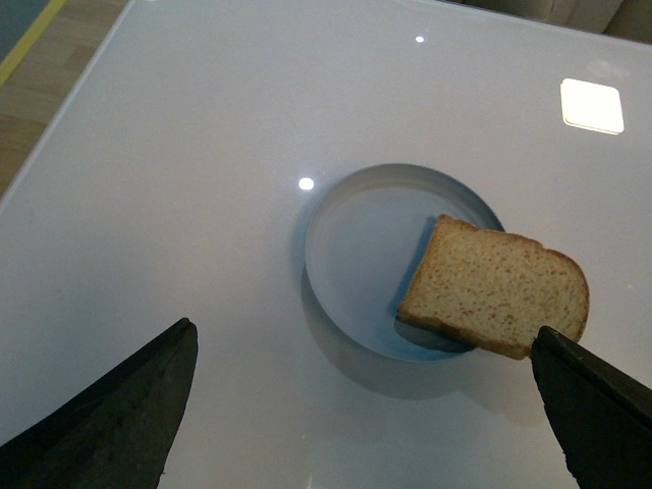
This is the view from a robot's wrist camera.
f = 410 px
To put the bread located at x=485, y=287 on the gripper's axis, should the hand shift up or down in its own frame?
down
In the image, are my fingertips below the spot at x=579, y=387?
no
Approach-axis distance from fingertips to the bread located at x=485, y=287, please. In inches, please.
8.2 in
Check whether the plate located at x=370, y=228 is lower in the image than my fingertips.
no
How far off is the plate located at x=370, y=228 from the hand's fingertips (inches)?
12.1 in
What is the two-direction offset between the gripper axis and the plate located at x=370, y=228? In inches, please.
right by 1.4 in and down by 4.5 in
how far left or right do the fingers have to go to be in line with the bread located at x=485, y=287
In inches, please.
right by 5.1 in
